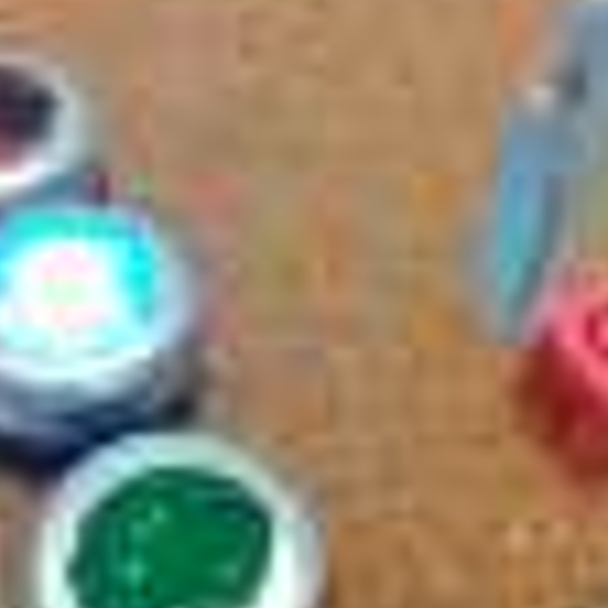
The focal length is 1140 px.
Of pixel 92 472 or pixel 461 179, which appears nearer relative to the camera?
pixel 92 472

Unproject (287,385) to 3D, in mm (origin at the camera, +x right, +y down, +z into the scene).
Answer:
(-5, 23, 318)

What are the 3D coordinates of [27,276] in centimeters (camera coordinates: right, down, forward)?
(-6.8, -0.7, 27.9)

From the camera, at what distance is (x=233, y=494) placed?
251 mm

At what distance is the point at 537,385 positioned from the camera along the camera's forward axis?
0.304m

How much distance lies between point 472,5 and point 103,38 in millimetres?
145

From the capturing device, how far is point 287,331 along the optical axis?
1.088 ft

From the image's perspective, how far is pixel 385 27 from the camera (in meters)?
0.437

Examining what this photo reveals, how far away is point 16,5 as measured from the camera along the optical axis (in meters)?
0.429

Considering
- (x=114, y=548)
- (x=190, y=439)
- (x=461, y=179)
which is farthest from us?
(x=461, y=179)

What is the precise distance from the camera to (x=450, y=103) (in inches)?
16.05

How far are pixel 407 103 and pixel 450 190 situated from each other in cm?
4.7

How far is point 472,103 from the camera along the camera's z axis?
1.340ft

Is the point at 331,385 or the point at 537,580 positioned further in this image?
the point at 331,385

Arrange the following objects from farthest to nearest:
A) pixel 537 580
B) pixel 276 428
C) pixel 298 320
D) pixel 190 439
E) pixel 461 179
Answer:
1. pixel 461 179
2. pixel 298 320
3. pixel 276 428
4. pixel 537 580
5. pixel 190 439

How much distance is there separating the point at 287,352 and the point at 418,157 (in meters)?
0.098

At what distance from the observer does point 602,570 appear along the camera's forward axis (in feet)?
0.945

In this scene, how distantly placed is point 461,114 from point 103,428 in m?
0.191

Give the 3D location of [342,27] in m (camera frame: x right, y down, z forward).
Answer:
(0.014, -0.106, 0.435)

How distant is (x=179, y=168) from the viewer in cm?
37.4

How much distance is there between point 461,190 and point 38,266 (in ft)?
0.507

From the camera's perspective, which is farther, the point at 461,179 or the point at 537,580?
the point at 461,179

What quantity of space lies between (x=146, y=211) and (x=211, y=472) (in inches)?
5.04
